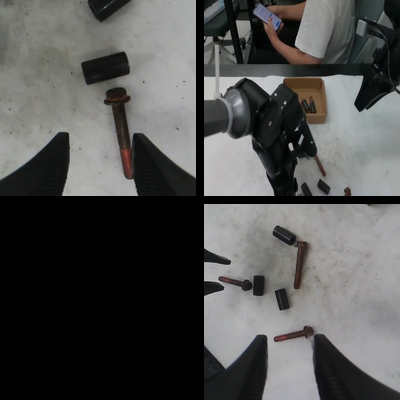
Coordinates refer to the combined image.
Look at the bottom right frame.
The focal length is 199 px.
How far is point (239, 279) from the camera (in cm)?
36.8
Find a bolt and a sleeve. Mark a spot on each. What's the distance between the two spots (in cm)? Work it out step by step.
Bolt: at (235, 282), depth ≈ 35.8 cm
Sleeve: at (258, 285), depth ≈ 33.6 cm
Gap in the image plane ≈ 4.6 cm
Depth gap = 35.8 − 33.6 = 2.2 cm
Distance = √(gap in the image plane² + depth gap²) = √(4.6² + 2.2²) = 5.1 cm
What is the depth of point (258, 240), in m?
0.34
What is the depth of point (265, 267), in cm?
34.3
